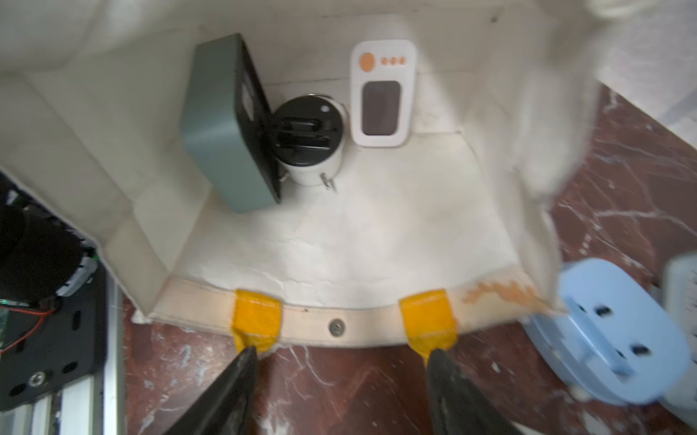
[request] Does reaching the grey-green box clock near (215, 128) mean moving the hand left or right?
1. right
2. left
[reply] 2
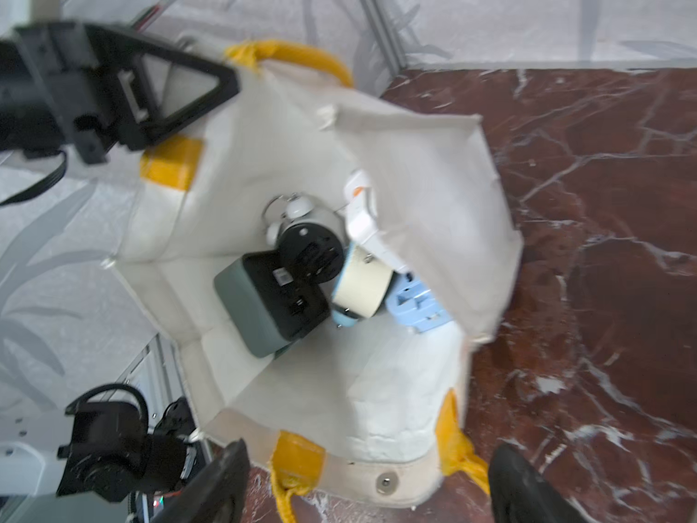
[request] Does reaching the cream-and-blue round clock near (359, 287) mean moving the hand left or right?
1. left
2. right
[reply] 1
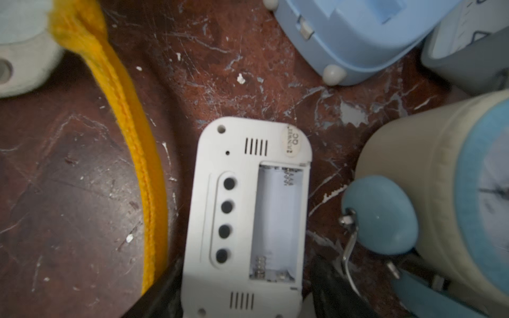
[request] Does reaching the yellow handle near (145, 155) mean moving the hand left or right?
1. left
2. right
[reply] 1
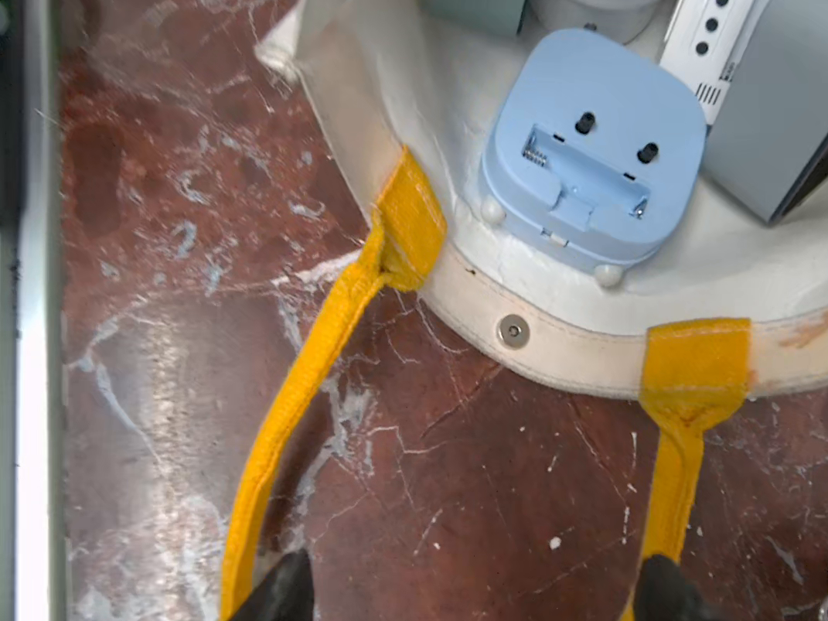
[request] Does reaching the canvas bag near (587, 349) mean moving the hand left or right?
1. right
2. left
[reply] 1
